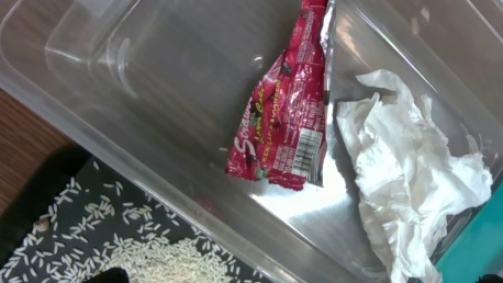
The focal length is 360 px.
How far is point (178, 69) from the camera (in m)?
0.25
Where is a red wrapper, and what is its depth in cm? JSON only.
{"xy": [277, 149], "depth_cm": 24.9}
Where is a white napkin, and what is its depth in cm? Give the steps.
Position in the image: (418, 183)
Opposite edges: (360, 190), (482, 160)
Apparent size = sqrt((482 - 360)**2 + (190 - 160)**2) = 126 px
Physical size ~ 8.9 cm
Distance from the camera = focal length * physical size / apparent size = 360 * 8.9 / 126 = 25.4 cm
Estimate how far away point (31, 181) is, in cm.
23.6
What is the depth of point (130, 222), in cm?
25.4
